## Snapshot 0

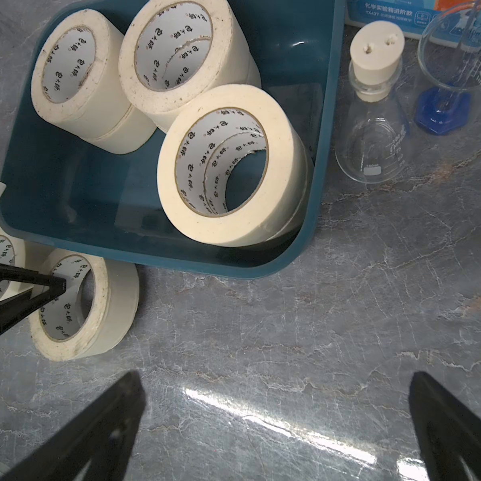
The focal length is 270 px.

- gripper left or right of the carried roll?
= right
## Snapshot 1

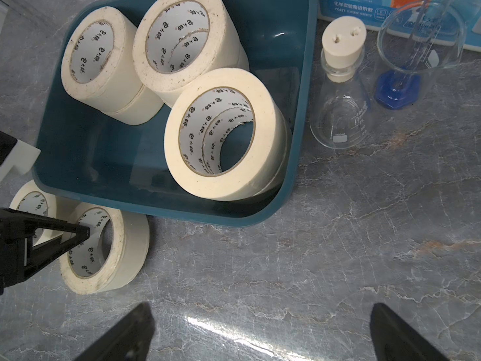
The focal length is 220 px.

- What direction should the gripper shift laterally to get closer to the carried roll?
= left
